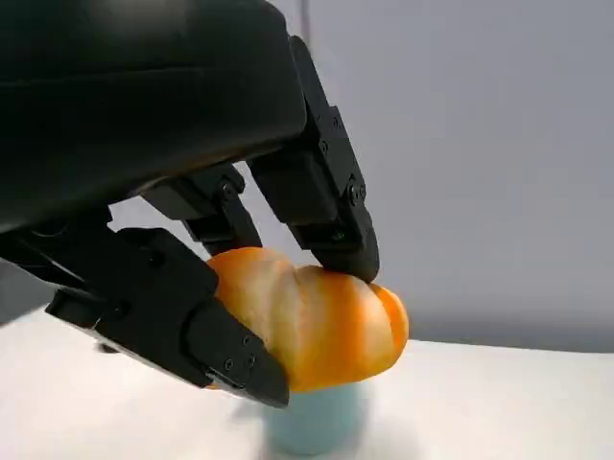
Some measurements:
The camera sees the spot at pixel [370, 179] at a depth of 40.2 cm.
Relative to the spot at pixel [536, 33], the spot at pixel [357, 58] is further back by 6.3 cm.
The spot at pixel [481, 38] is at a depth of 32.3 cm.
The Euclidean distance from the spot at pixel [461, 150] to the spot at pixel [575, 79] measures 10.2 cm.
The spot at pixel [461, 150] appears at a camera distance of 35.7 cm.
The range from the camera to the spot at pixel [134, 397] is 34.6 cm.
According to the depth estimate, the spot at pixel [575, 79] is 30.5 cm from the camera.
